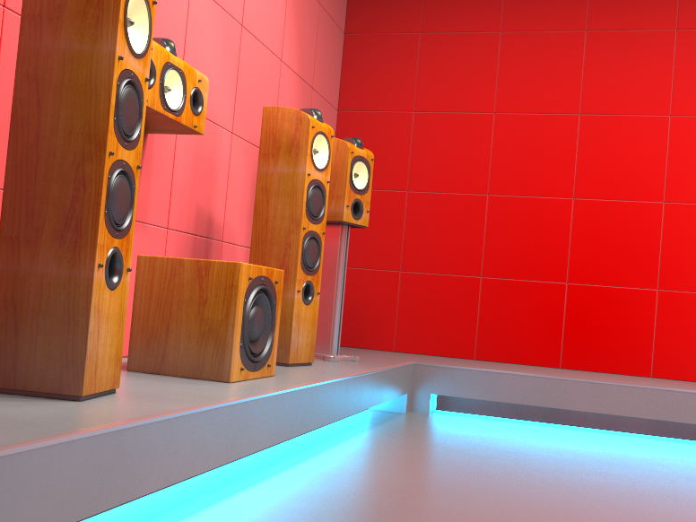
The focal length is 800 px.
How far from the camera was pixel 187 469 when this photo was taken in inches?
68.3

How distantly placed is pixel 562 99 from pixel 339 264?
1916 millimetres

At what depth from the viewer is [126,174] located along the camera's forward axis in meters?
1.87

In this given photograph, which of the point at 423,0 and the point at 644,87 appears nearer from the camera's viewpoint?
the point at 644,87

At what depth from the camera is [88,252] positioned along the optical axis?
5.73ft

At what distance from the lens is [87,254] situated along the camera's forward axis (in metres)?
1.75

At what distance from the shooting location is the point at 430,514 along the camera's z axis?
6.54ft

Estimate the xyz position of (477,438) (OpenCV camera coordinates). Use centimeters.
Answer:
(55, 75, 333)

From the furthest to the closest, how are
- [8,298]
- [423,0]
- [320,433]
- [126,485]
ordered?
[423,0], [320,433], [8,298], [126,485]

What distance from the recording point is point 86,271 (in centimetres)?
174

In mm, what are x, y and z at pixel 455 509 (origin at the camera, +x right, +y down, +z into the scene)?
(280, 651, 2064)

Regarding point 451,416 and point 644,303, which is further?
point 644,303

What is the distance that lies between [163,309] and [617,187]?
122 inches

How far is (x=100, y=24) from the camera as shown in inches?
70.0

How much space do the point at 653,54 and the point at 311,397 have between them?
3.25 meters

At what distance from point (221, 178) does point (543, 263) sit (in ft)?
6.83

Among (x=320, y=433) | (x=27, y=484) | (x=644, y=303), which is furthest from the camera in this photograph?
(x=644, y=303)

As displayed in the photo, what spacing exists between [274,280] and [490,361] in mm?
2410

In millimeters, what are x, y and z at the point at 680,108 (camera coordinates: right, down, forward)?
(1896, -867, 4540)

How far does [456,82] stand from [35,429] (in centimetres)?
400

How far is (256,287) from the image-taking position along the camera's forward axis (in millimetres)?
2486

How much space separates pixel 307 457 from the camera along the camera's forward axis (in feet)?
8.52

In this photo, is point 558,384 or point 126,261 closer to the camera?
point 126,261
